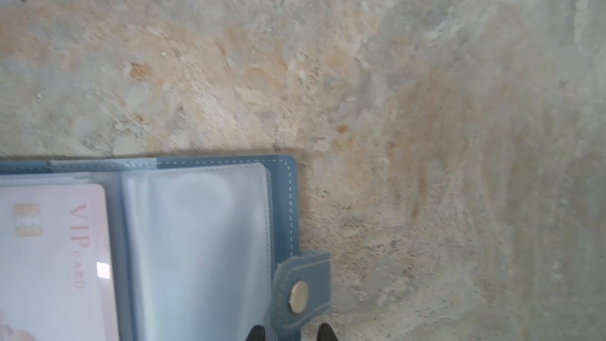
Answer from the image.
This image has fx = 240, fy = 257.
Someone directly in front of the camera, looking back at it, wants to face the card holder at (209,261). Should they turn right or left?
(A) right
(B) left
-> A
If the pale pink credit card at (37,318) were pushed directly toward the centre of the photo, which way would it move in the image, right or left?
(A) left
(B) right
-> B
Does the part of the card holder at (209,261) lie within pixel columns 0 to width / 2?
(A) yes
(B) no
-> A
